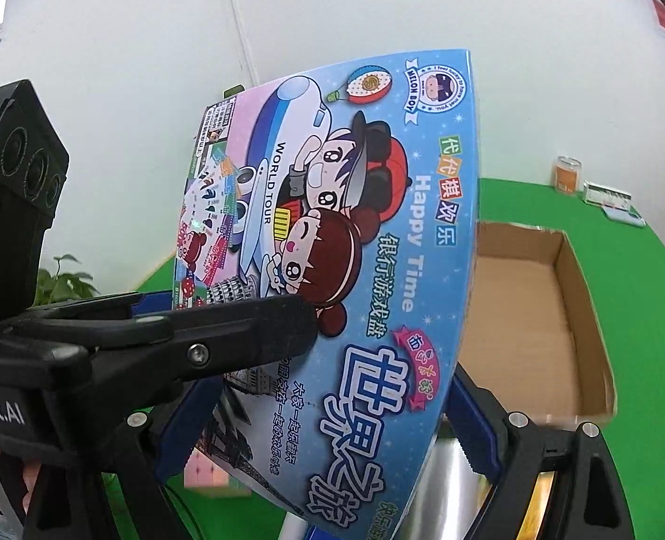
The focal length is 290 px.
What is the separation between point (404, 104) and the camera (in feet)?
0.26

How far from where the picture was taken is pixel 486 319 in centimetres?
38.3

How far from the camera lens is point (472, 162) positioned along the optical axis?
2.73 inches

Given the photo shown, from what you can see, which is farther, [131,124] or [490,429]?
[131,124]

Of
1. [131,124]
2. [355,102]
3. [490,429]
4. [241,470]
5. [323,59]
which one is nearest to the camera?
[490,429]

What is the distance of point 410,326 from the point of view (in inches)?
3.03

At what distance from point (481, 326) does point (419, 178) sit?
0.37 m

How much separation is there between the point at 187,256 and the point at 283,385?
3.19 inches

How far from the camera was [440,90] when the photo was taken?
0.241ft

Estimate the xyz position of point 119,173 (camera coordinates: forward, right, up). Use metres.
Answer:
(0.589, -0.567, 0.263)

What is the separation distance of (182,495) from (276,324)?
40.2 centimetres

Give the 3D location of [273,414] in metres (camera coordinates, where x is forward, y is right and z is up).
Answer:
(0.101, -0.023, -0.056)

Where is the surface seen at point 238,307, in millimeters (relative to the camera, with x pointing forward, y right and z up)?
(71, -24, -10)

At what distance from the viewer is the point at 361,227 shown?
0.281ft

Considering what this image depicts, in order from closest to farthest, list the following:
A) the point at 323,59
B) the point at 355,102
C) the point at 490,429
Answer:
the point at 490,429
the point at 355,102
the point at 323,59

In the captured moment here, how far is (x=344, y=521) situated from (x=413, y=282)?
10.3cm

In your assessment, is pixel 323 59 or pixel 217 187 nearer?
pixel 217 187

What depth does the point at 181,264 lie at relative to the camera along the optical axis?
136mm

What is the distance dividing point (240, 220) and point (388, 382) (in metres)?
0.08

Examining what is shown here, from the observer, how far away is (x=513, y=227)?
17.44 inches

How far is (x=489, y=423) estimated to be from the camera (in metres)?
0.06

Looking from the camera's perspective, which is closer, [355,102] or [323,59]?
[355,102]

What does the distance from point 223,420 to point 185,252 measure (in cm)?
8.6
